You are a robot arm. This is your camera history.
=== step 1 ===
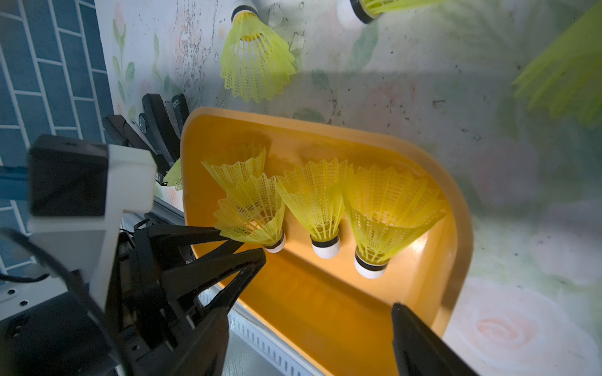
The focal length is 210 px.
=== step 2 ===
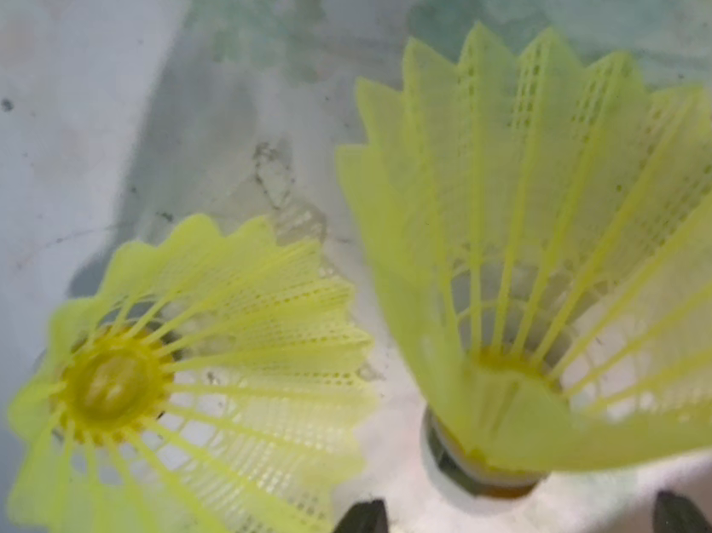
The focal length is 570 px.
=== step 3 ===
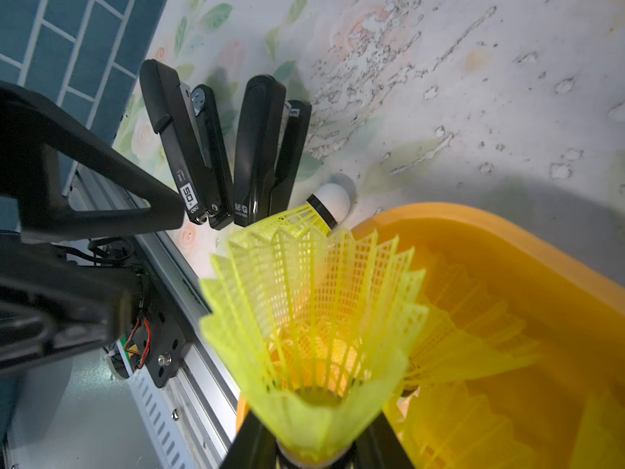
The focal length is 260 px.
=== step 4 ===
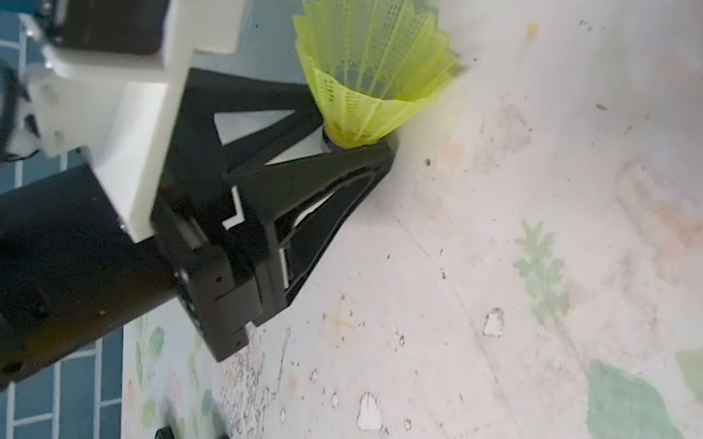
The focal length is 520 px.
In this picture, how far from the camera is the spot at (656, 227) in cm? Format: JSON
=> {"value_cm": 14.5}
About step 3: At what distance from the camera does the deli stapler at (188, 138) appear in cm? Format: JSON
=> {"value_cm": 23.9}
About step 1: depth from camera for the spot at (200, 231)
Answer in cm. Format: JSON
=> {"value_cm": 17.0}
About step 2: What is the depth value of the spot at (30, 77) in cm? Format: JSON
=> {"value_cm": 15.8}
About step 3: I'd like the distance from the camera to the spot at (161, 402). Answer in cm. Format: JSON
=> {"value_cm": 26.7}
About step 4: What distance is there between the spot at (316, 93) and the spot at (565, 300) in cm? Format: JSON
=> {"value_cm": 12.6}
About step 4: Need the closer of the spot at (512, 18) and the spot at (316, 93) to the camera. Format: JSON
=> {"value": "spot at (512, 18)"}
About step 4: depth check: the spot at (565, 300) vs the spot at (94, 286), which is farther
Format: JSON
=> {"value": "spot at (94, 286)"}
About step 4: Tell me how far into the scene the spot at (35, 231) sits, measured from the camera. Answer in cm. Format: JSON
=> {"value_cm": 20.0}
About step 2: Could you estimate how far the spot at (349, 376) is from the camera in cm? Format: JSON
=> {"value_cm": 14.0}
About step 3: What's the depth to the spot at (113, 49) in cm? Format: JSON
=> {"value_cm": 40.9}
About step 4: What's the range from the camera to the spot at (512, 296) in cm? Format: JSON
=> {"value_cm": 19.4}
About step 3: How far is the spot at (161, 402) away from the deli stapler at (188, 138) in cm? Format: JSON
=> {"value_cm": 25.0}
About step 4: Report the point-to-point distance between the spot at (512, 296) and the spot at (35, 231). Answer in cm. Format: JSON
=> {"value_cm": 16.4}
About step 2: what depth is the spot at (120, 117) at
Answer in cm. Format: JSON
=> {"value_cm": 14.9}
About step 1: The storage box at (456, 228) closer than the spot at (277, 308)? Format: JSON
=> {"value": true}
